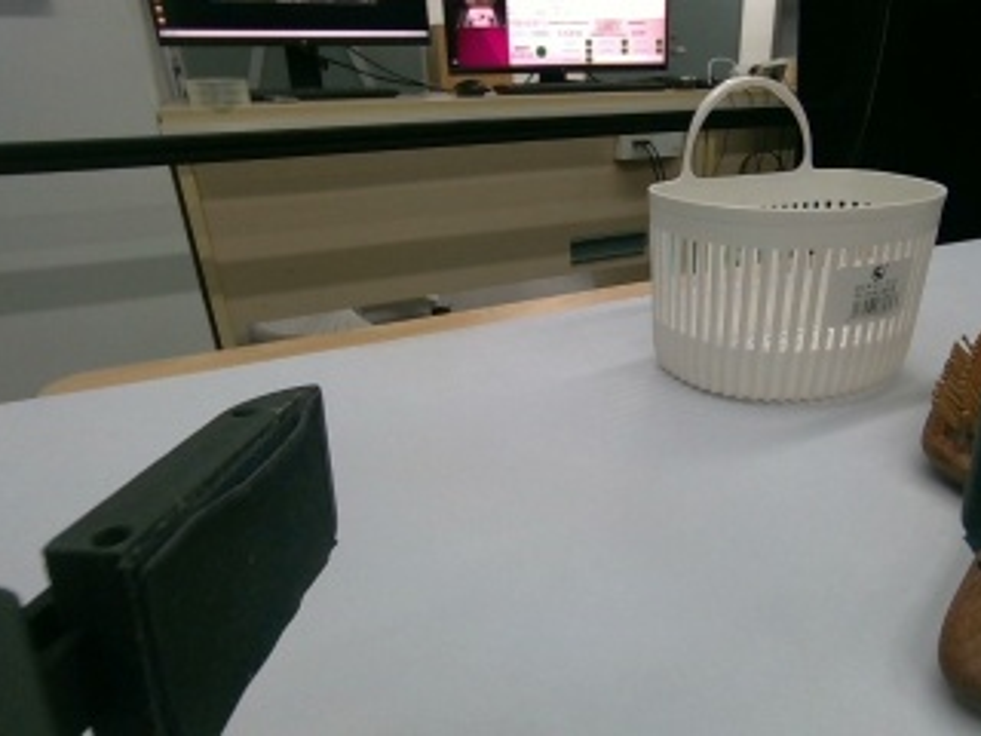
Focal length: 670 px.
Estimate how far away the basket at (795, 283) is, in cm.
34.3
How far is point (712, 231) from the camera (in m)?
0.32
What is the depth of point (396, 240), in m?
1.44
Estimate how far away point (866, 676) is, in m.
0.19
